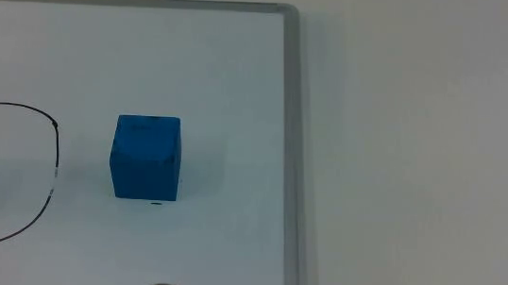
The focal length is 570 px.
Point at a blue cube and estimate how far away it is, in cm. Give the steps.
Pixel: (145, 149)
Endpoints: (143, 198), (147, 116)
Apparent span = √((147 − 143)² + (198 − 116)²) = 82 px
True span ≈ 6.6 cm
Depth = focal length × true span ÷ apparent span = 570 × 6.6 ÷ 82 = 45.9 cm
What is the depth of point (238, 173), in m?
0.48
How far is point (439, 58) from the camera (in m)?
0.58
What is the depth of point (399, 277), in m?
0.42
